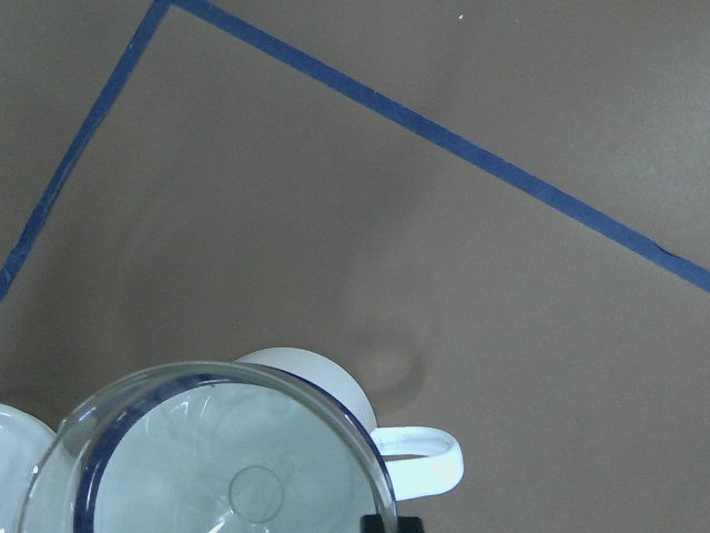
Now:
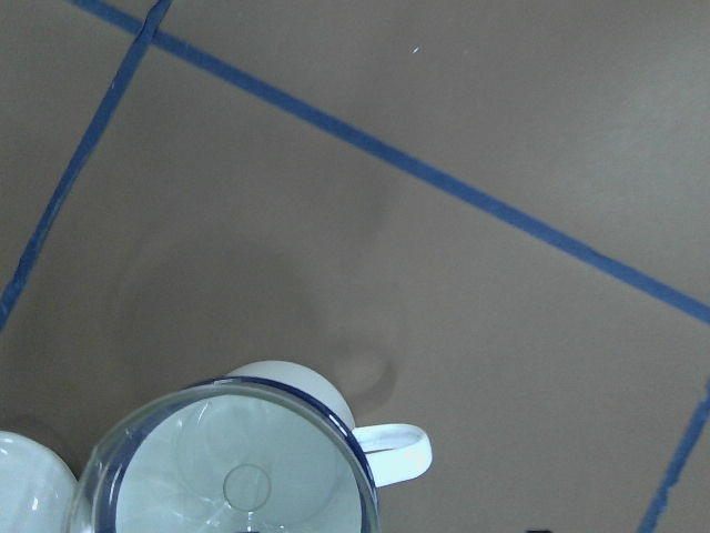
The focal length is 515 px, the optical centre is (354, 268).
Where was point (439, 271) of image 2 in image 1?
[477, 260]
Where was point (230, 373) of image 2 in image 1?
[240, 359]
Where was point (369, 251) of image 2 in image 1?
[401, 234]
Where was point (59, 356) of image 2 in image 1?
[61, 333]
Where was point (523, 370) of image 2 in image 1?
[565, 374]
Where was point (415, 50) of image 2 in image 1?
[460, 17]
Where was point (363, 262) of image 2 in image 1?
[393, 246]
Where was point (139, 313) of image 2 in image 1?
[148, 290]
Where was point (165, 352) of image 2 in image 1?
[174, 334]
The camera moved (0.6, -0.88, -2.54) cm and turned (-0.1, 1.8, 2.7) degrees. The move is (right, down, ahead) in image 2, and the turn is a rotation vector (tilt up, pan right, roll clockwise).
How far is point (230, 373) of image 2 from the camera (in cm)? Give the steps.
Match in image 1: (240, 359)
Lens distortion: small
With the camera's turn undone = (240, 359) rotated by (0.1, -1.8, -2.7) degrees = (227, 364)
Parallax in y = 364 - 373 = -9 px, too small to triangulate
Estimated depth ≈ 28.8 cm
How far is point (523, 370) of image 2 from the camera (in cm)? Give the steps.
Match in image 1: (565, 374)
Lens distortion: small
With the camera's turn undone = (565, 374) rotated by (0.1, -1.8, -2.7) degrees = (551, 362)
Parallax in x = 551 - 523 = 28 px
Pixels from centre = 551 - 354 = 197 px
Depth = (focal length · move right - pixels from centre · move ahead) / parallax = (515 · 0.6 - 197 · (-2.54)) / 28 = (309 - (-500.38)) / 28 = 809.38 / 28 = 28.9 cm
